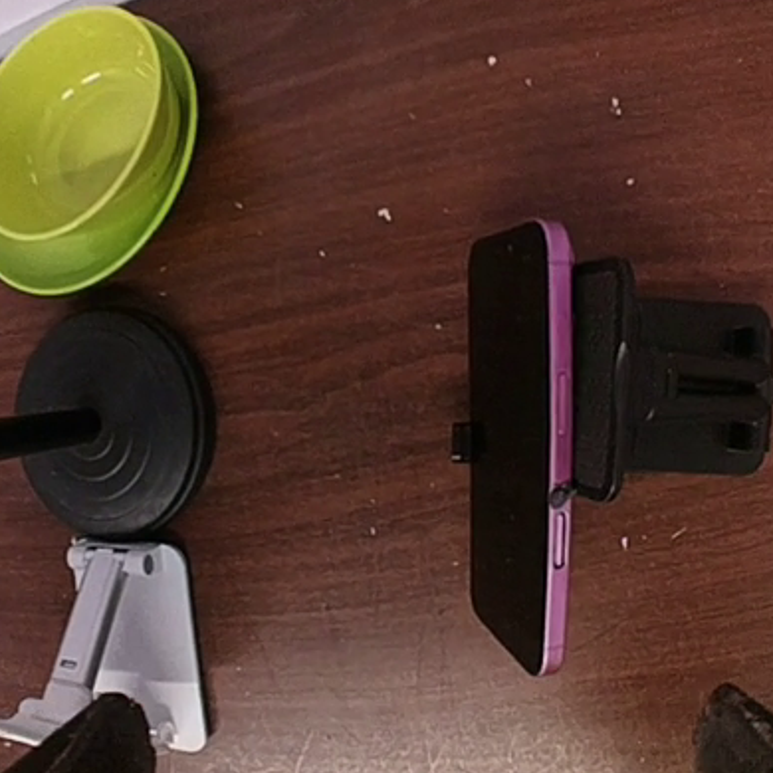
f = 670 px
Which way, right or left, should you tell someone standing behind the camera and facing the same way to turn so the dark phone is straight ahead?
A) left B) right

B

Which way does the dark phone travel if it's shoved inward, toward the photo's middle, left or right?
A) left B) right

A

